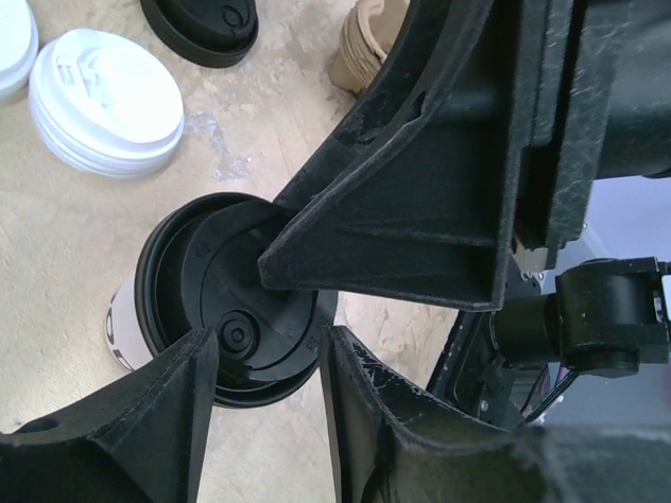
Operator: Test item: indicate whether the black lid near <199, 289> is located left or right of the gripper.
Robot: Left
